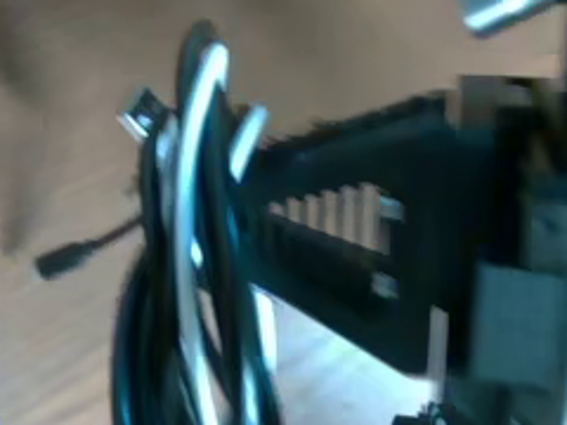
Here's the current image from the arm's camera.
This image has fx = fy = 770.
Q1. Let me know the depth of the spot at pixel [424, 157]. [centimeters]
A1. 18.5 centimeters

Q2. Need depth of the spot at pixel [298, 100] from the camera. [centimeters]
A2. 47.0 centimeters

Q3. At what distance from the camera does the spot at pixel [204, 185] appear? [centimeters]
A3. 18.4 centimeters

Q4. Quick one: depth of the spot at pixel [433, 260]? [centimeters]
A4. 18.9 centimeters

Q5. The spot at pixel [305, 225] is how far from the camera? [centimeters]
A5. 20.6 centimeters

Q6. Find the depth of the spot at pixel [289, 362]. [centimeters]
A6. 45.9 centimeters

